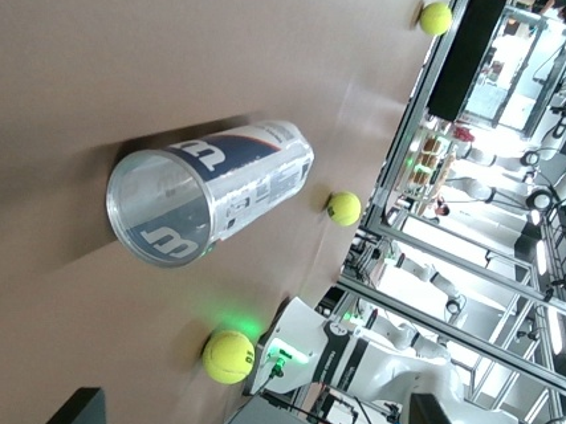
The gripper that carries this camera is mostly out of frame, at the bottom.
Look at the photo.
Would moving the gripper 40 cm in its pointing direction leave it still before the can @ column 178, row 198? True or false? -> false
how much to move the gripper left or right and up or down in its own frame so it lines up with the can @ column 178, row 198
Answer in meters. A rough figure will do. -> You'd move 0.06 m to the left and 0.07 m up.
